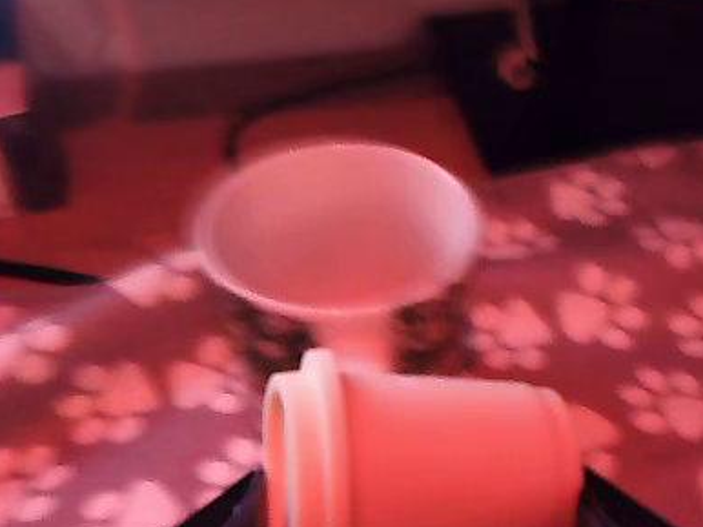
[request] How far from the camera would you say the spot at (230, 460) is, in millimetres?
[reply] The camera is 269 millimetres from the spot at (230, 460).
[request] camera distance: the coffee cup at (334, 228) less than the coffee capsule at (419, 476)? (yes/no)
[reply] no
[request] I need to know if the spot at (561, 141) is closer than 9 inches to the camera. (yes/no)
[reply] no
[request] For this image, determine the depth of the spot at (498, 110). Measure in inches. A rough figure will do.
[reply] 17 inches.
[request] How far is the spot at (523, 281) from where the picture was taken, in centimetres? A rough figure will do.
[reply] I'd estimate 31 centimetres.
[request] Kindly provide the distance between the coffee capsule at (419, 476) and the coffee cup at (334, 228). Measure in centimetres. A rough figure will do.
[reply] Estimated: 18 centimetres.
